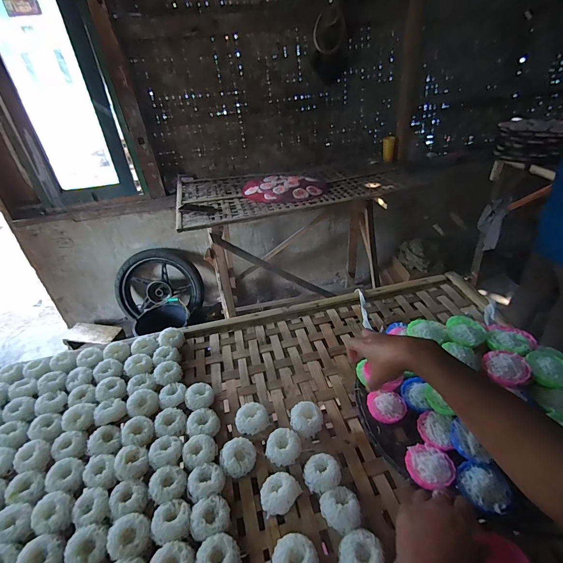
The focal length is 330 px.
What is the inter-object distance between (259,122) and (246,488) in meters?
1.939

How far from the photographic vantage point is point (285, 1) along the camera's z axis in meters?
1.676

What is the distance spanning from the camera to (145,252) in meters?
2.109

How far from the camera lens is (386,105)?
2.017 meters

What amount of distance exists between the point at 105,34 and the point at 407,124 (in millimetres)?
1726

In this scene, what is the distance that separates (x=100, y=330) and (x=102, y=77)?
1.507 m

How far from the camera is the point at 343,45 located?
1.797 metres

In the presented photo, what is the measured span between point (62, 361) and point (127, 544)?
1.305 ft

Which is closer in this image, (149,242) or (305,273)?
(149,242)

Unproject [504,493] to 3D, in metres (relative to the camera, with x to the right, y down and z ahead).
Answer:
(0.285, 0.271, 0.422)

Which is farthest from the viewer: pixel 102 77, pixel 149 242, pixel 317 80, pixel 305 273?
pixel 305 273

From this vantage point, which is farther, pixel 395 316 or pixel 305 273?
pixel 305 273

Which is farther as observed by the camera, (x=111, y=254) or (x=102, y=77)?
(x=111, y=254)

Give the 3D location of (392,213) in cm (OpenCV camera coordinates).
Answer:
(79.0, -48.7, 235.7)

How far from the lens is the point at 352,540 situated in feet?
1.321

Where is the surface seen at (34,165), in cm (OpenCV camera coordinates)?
(-138.0, -64.9, 184.8)

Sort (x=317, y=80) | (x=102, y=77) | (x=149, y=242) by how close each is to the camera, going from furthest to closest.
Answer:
1. (x=149, y=242)
2. (x=317, y=80)
3. (x=102, y=77)

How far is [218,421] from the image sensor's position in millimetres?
556

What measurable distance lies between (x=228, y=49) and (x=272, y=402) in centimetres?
187.2

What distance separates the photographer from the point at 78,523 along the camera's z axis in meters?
0.441

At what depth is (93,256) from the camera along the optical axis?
211.5 centimetres

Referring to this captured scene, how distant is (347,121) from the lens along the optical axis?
2030mm

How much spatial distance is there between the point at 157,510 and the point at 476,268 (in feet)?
8.027
